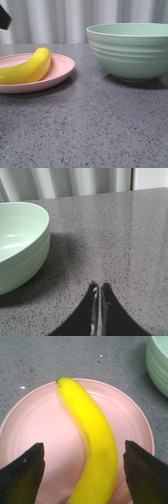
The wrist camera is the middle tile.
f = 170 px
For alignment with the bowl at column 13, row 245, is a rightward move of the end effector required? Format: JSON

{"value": false}

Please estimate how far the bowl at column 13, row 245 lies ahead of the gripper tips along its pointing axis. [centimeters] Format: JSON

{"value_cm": 24.0}

